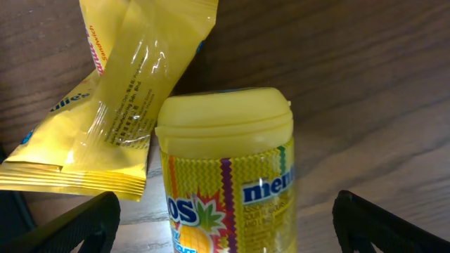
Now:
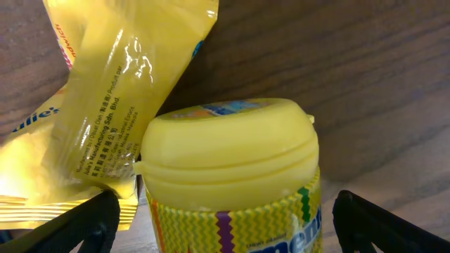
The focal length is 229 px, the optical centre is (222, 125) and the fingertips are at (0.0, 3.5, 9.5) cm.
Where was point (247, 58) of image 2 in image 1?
[240, 56]
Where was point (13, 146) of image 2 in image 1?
[53, 120]
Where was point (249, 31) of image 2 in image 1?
[243, 34]
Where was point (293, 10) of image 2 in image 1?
[277, 19]
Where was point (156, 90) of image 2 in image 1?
[169, 76]
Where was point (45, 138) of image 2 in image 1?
[81, 114]
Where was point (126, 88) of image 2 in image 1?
[146, 74]
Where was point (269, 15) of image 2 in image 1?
[259, 22]
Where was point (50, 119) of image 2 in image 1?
[81, 101]
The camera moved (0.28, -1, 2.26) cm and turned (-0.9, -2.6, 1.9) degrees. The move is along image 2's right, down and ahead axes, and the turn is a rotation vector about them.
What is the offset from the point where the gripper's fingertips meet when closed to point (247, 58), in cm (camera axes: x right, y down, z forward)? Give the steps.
Same point in image 1: (240, 56)
Lens distortion: small
With the camera's turn undone = (240, 56) rotated by (0.9, 2.6, -1.9) degrees = (248, 51)
Parallax in y = 51 - 58 = -7 px, too small to triangulate
Depth ≈ 9.9 cm
Right of the camera = (x - centre x) * depth / focal length = (247 - 222) * 9.9 / 229 = 1.1 cm
Down from the camera = (y - centre y) * depth / focal length = (58 - 125) * 9.9 / 229 = -2.9 cm
Offset = (right, down, depth) - fingertips = (1.1, -2.9, 9.9) - (0.0, 3.5, 9.5) = (1.1, -6.4, 0.4) cm
Is that point where the fingertips would close? no
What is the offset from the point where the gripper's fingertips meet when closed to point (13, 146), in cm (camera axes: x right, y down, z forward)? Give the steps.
Same point in image 1: (53, 120)
Lens distortion: small
With the camera's turn undone = (53, 120) rotated by (0.9, 2.6, -1.9) degrees = (68, 122)
Parallax in x = 68 - 13 = 55 px
Pixels from centre = 68 - 222 = -154 px
Depth = (focal length * move right - pixels from centre * move ahead) / parallax = (229 * 0.28 - (-154) * 2.26) / 55 = (64.12 - (-348.04)) / 55 = 412.16 / 55 = 7.5 cm
Right of the camera ≈ -7.0 cm
Down from the camera ≈ 0.7 cm
Offset = (right, down, depth) - fingertips = (-7.0, 0.7, 7.5) - (0.0, 3.5, 9.5) = (-7.0, -2.8, -2.0) cm
Is that point where the fingertips would close? no
